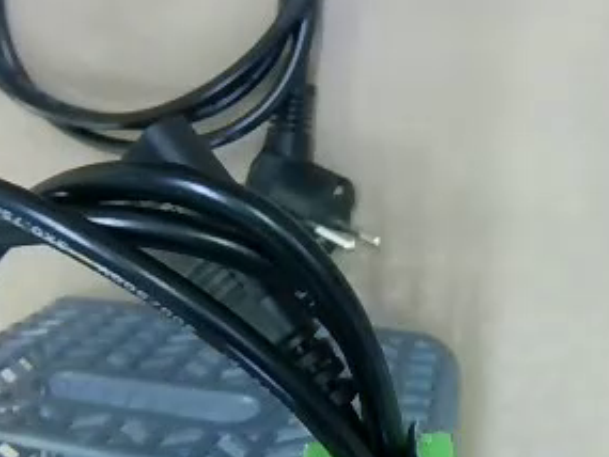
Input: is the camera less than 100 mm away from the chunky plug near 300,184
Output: No.
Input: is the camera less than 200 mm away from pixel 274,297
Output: Yes.
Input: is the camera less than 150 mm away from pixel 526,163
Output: No.
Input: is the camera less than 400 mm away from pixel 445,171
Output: Yes.
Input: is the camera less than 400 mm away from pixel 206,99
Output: Yes.
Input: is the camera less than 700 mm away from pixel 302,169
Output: Yes.
